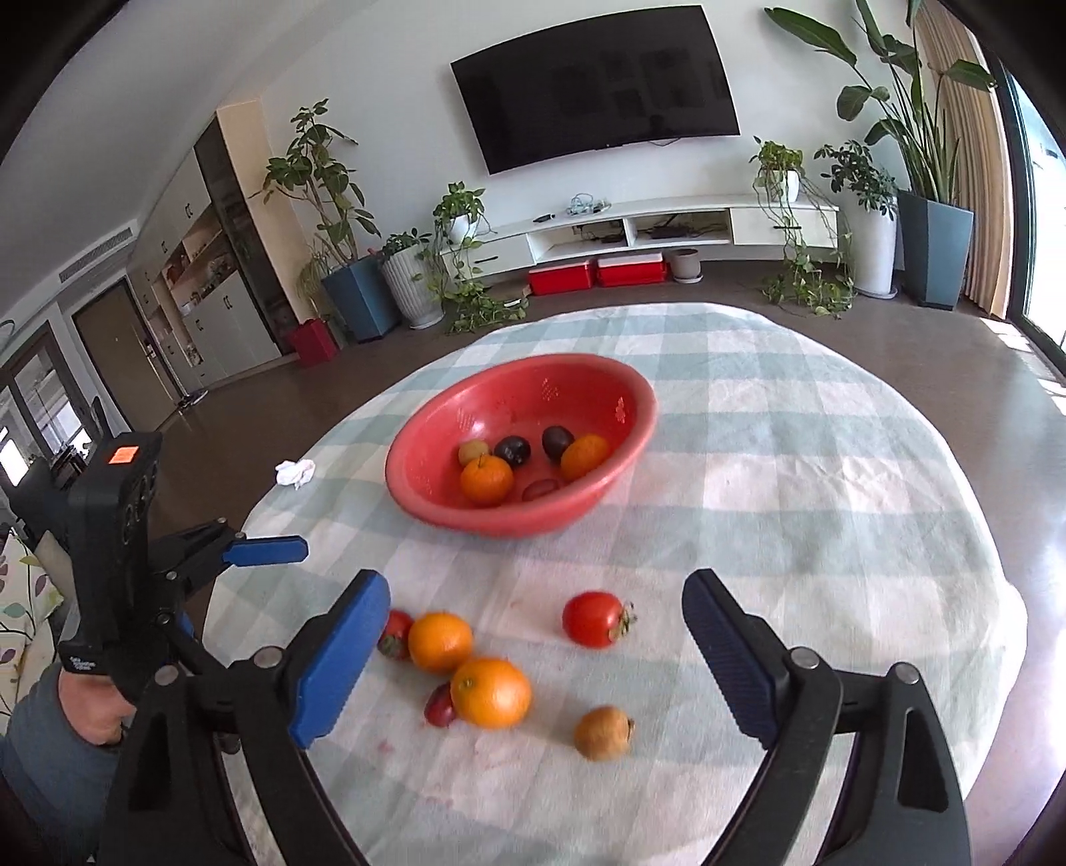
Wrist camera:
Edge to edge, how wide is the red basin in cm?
18.1 centimeters.
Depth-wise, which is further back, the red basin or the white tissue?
The white tissue.
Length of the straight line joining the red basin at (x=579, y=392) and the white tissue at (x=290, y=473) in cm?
32.4 centimeters.
